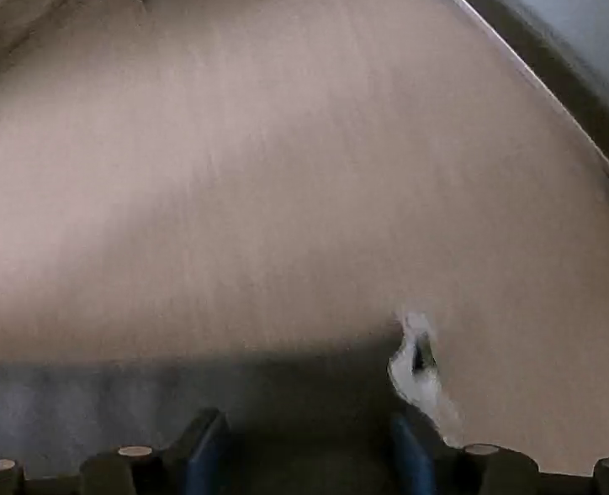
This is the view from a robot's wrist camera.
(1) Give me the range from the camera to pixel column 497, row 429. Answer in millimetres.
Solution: 164 millimetres
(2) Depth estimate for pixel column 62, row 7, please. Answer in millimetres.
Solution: 387 millimetres
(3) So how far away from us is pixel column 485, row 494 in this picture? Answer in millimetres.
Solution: 80 millimetres
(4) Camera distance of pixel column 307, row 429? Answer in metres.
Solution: 0.147 metres
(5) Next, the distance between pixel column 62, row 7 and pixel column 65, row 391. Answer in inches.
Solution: 12.2 inches
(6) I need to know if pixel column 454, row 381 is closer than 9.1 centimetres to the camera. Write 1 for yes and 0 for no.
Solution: 0
